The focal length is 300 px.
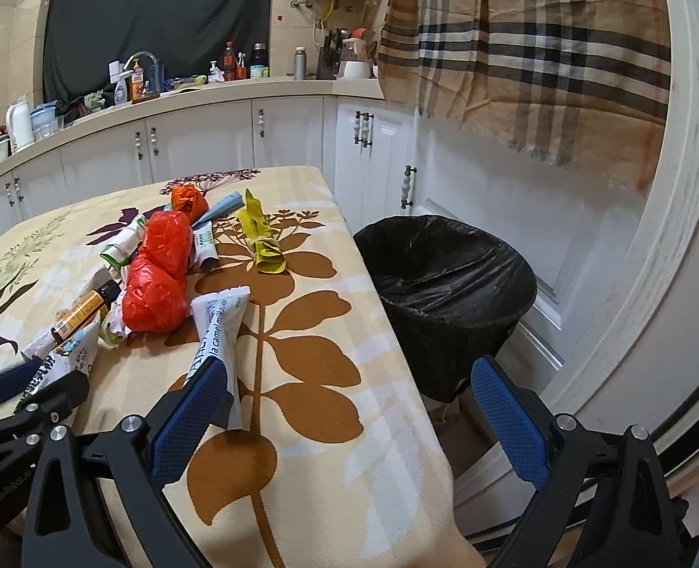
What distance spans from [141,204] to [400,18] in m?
0.651

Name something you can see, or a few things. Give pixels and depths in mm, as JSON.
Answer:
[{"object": "black-lined bin", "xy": [447, 297], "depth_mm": 471}]

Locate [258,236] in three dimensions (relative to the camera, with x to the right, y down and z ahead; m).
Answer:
(-0.080, -0.042, 0.254)

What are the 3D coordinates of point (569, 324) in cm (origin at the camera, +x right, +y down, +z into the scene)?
(35.4, 6.9, 38.9)

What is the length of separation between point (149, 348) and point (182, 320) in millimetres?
31

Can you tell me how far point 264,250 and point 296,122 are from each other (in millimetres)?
1062

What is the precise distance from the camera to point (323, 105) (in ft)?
3.537

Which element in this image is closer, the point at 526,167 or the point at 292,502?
the point at 292,502

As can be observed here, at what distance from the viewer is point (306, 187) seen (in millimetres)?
390

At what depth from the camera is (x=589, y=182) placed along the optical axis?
0.306 metres

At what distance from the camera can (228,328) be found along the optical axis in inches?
6.36

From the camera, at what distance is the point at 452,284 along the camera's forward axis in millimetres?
479

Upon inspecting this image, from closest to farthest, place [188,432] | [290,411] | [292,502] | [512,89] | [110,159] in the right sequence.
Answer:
[188,432]
[292,502]
[290,411]
[512,89]
[110,159]

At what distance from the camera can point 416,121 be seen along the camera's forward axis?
0.655m

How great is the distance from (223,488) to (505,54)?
56.2cm

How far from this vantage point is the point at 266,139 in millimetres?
1087

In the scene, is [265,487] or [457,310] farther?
[457,310]

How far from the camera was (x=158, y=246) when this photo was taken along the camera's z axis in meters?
0.177
